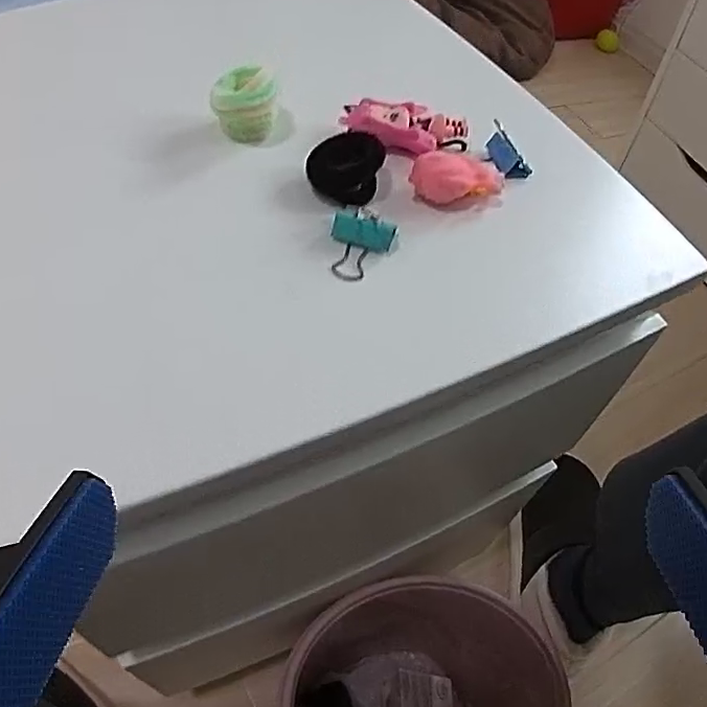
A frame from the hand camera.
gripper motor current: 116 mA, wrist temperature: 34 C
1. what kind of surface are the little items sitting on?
they're on the smooth white top of a piece of furniture with drawers.
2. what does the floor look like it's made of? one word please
wood
3. The green cup at (246,104): how wide? Give it in centimetres.
3.1 cm
4. Quick one: the white table at (126,264) or the blue clip at (509,154), which is farther out from the camera?
The blue clip
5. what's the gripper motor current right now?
the gripper motor current is 116 mA.
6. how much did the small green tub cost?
can't tell from the photo
